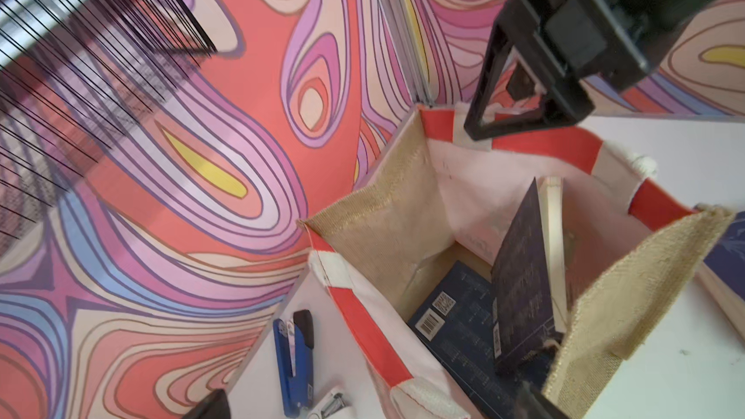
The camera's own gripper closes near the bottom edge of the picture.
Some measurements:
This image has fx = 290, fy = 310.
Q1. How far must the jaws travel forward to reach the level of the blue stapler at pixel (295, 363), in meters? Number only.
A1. 0.266

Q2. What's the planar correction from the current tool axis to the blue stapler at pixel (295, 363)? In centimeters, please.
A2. left by 11.7; down by 28.0

